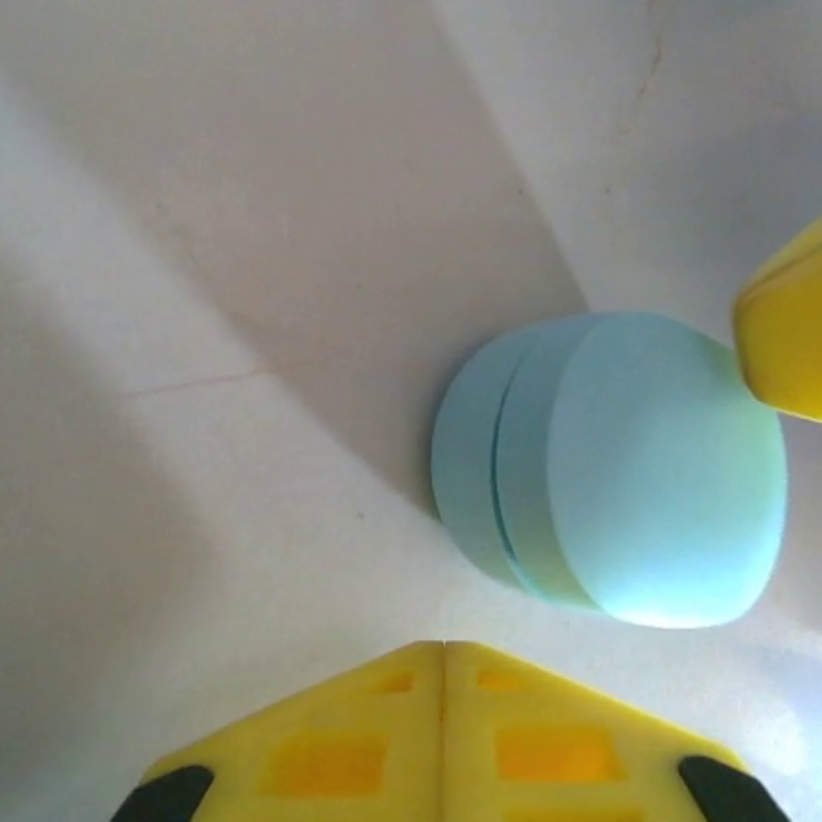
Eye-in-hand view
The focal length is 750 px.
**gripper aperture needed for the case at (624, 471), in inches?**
1.5 inches

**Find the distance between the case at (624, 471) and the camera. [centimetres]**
Estimated at 9.0 centimetres.

